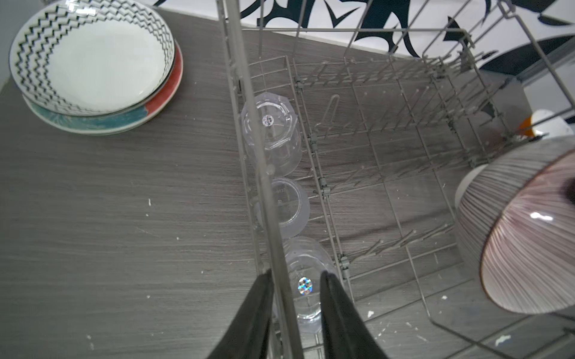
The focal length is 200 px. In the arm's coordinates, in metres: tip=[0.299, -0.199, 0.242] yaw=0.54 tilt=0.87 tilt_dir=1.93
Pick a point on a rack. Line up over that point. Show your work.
Rack: pixel (362, 129)
Spot straight below the gripper: (293, 286)
Gap right in the image ≈ 0.189 m
Gap up in the image ≈ 0.243 m
Image right, in the arm's axes = (cos(yaw), sin(yaw)) = (cos(0.54), sin(0.54)) = (0.858, 0.514)
Image up, in the arm's axes = (-sin(yaw), cos(yaw)) = (-0.514, 0.858)
Move = gap right × image right + gap up × image up = 0.189 × (0.858, 0.514) + 0.243 × (-0.514, 0.858) = (0.037, 0.306) m
Target = tip + move = (0.299, -0.199) + (0.037, 0.306) = (0.336, 0.107) m
Length of the move = √(0.037² + 0.306²) = 0.308 m
Lined up to begin with (within 0.02 m)? 0.308 ≥ 0.02, so no
